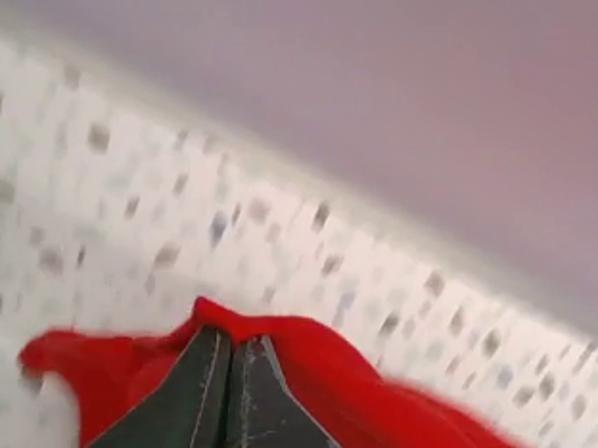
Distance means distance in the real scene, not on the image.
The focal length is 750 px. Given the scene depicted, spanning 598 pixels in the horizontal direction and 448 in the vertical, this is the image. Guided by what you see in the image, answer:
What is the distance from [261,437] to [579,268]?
2.282 feet

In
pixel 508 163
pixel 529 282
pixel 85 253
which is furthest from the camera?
pixel 529 282

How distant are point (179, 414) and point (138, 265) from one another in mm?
500

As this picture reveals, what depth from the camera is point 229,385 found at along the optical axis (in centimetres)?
11.0

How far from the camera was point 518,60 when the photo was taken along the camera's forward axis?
52.3 centimetres

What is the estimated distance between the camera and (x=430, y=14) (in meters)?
0.510

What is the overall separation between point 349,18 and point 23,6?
283 millimetres

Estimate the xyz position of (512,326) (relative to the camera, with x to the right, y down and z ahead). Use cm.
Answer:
(20.6, 9.9, 73.0)

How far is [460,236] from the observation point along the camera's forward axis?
28.68 inches

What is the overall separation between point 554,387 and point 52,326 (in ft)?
1.545

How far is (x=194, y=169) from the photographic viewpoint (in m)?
0.638

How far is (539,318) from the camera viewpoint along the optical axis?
2.456 ft

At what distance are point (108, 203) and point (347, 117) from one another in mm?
210

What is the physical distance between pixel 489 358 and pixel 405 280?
109 mm

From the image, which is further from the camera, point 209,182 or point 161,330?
point 209,182

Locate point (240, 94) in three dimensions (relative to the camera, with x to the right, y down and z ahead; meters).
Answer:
(-0.051, -0.111, 0.641)

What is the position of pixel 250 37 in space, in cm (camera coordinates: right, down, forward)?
(-3.8, -14.5, 57.7)

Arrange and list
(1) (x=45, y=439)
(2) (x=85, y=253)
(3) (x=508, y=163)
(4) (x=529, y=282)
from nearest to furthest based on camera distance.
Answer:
(1) (x=45, y=439) < (2) (x=85, y=253) < (3) (x=508, y=163) < (4) (x=529, y=282)

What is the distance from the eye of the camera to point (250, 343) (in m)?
0.128

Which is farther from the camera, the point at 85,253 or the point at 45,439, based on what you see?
the point at 85,253

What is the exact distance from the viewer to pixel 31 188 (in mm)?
568

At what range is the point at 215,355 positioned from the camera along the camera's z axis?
0.399ft

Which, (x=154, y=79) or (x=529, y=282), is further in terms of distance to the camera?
(x=529, y=282)
